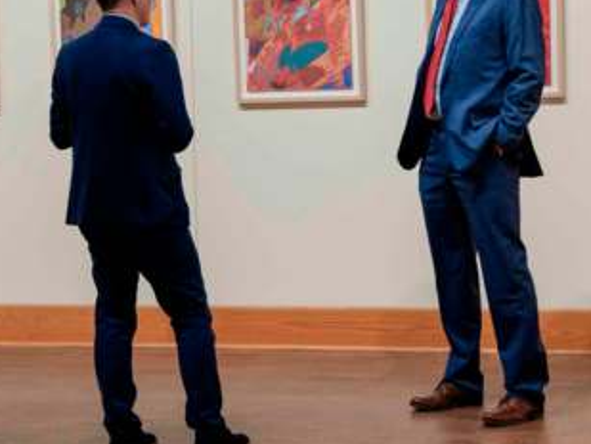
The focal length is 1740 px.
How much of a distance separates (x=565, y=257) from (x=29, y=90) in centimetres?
278

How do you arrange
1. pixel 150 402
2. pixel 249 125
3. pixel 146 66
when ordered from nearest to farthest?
pixel 146 66 → pixel 150 402 → pixel 249 125

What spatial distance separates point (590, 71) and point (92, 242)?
299 centimetres

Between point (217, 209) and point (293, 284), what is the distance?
526mm

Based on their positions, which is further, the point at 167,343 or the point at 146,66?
the point at 167,343

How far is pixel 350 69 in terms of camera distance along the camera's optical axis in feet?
27.2

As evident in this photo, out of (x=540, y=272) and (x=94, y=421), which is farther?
(x=540, y=272)

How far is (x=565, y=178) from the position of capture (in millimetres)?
8117

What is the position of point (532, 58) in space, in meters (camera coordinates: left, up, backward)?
(-0.87, 0.60, -6.39)

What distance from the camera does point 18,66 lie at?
870 centimetres

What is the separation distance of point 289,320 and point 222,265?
1.41 ft

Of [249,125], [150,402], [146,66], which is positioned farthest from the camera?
[249,125]

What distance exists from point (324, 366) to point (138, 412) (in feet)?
3.93

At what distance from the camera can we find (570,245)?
8135 mm

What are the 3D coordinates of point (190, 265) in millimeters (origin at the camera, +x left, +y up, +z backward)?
(366, -149, -6058)

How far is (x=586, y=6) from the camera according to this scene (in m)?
8.01

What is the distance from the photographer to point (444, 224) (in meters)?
6.67

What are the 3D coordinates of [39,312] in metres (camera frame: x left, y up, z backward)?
(1.29, -0.46, -8.77)

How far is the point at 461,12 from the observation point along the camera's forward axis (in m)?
6.55

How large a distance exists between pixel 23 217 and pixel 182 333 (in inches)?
113

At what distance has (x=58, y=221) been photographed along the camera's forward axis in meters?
8.73

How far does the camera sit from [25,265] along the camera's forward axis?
8791 mm
